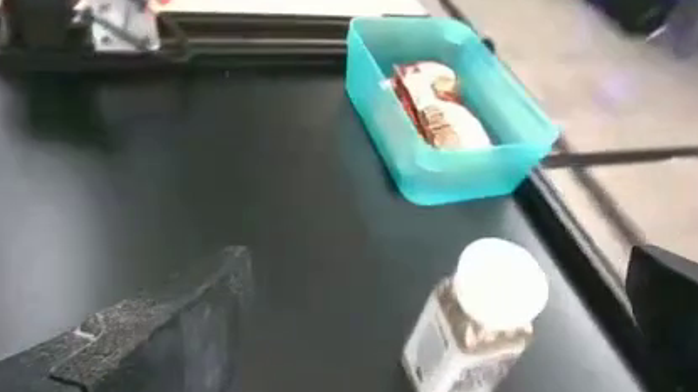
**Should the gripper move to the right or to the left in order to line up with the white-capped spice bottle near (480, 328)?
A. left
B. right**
B

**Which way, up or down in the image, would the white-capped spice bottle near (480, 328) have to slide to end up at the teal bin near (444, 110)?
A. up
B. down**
A

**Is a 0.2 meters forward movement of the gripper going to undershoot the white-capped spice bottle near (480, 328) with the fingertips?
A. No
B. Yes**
A

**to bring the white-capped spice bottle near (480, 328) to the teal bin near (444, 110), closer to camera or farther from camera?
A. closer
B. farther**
B

